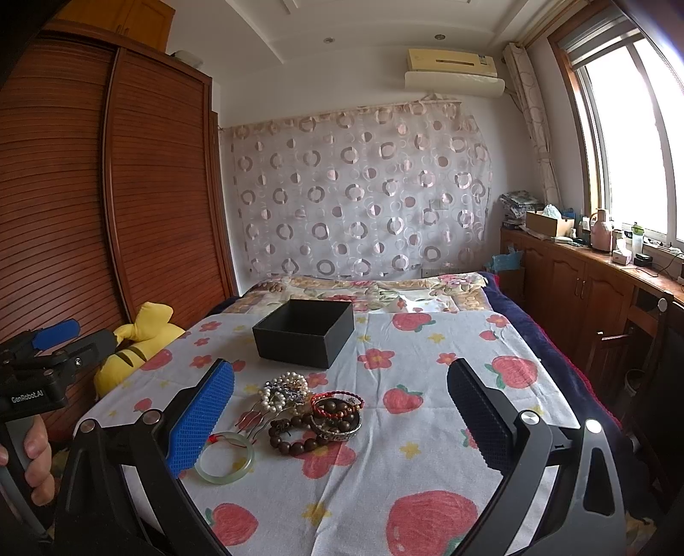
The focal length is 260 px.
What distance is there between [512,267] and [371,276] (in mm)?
1189

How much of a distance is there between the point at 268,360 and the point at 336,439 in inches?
8.16

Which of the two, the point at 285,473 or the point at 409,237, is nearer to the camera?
the point at 285,473

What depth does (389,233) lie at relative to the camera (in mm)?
2156

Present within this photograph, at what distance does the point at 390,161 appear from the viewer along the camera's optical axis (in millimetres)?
1956

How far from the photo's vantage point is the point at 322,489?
188 millimetres

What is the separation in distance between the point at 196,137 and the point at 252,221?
1.202m

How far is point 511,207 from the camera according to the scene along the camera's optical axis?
69.68 inches

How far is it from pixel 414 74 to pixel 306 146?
110.9 cm

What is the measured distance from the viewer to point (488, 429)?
6.6cm

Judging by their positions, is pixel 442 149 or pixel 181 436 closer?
pixel 181 436

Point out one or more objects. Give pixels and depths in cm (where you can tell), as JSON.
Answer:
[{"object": "pale green jade bangle", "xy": [225, 458]}, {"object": "yellow plush toy", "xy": [140, 340], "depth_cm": 63.8}, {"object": "red cord bracelet", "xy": [337, 402]}, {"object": "open black box", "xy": [305, 327]}, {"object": "dark wooden bead bracelet", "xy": [299, 440]}, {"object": "pearl strand", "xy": [284, 387]}]

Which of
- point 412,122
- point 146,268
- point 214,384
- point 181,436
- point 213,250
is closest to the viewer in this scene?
point 181,436

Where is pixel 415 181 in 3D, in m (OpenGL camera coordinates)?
(0.612, 0.872, -1.979)

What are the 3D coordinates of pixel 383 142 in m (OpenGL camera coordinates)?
(0.350, 1.199, -1.909)

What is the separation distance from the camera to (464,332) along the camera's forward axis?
423mm

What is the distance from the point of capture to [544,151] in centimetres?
138.5

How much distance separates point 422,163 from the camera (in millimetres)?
1916
